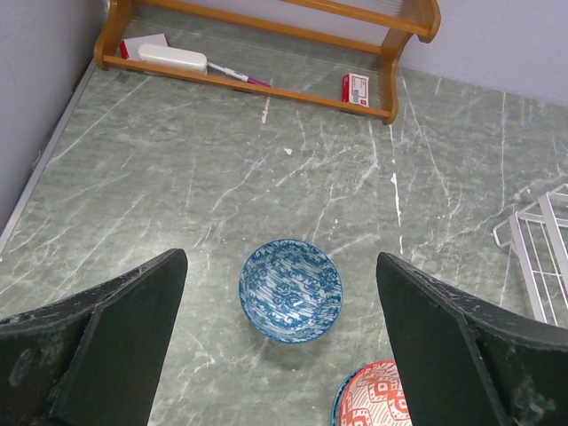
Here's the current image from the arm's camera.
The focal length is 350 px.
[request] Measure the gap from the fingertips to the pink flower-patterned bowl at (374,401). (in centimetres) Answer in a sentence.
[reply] The distance from the fingertips to the pink flower-patterned bowl at (374,401) is 26.5 cm.
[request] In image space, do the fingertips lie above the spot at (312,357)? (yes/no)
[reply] Yes.
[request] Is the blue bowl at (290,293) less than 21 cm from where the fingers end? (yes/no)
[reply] no
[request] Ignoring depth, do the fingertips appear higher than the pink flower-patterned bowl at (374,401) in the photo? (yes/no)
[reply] Yes.
